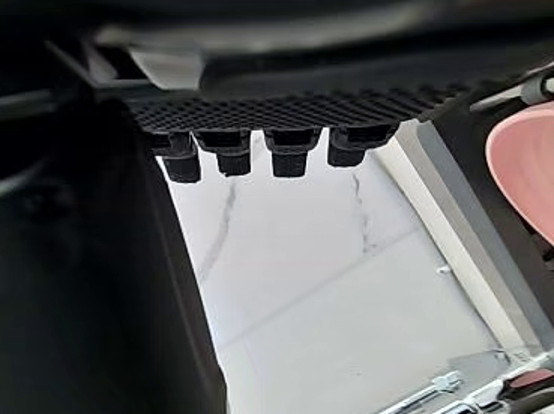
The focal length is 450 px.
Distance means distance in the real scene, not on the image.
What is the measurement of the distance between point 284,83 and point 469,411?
383mm

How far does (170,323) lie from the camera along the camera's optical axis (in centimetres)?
6.1

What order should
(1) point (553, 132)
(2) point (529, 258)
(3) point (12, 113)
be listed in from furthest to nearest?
(2) point (529, 258) > (1) point (553, 132) > (3) point (12, 113)

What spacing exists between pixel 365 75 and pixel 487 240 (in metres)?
0.29

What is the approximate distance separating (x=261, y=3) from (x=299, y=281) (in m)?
0.43

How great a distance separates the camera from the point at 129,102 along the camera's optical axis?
2.61 inches

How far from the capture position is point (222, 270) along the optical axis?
0.47 metres

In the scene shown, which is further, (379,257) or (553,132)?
(379,257)

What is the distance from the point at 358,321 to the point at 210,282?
0.521ft

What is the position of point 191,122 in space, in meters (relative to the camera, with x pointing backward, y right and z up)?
(-0.084, -0.016, 0.015)

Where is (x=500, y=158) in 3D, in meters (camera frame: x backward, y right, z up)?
(-0.251, 0.116, 0.024)

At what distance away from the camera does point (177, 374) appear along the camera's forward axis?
2.39 inches

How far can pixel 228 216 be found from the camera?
1.551 feet

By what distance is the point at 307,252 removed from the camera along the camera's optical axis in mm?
469

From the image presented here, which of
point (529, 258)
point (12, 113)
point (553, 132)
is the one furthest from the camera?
point (529, 258)

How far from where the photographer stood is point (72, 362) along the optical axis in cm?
4.8

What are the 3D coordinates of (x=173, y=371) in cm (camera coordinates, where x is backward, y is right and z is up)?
(-6.0, -1.4, -2.3)

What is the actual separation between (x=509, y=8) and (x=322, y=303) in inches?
17.15

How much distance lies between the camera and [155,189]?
6.5 centimetres

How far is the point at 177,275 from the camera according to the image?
6.6cm

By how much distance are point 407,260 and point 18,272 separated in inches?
17.77

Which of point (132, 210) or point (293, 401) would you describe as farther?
point (293, 401)

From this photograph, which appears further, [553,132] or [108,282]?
[553,132]
